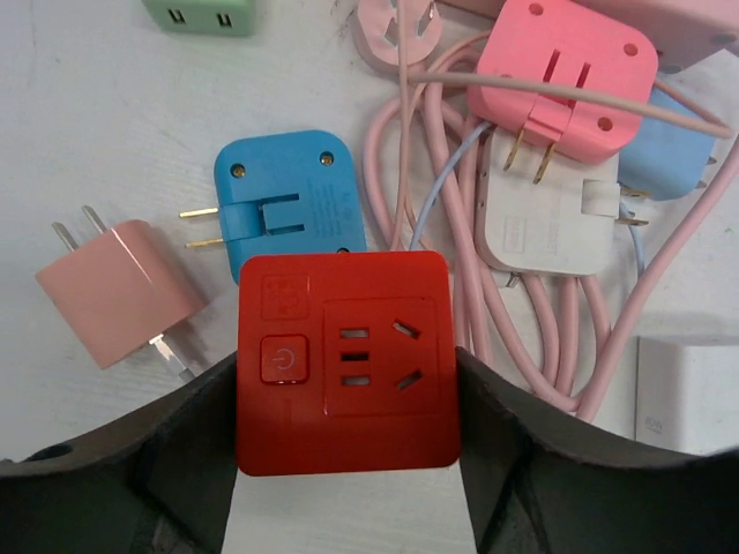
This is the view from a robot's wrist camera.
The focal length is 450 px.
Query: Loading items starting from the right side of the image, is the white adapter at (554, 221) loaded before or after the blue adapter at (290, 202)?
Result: before
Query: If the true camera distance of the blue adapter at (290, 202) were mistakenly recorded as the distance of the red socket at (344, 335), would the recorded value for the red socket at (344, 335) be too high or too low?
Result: too high
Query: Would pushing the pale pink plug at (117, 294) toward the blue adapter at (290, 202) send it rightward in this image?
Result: yes
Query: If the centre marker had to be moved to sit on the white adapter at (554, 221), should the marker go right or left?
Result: right
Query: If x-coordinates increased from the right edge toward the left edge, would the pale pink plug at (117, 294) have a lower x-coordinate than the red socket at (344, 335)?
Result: no
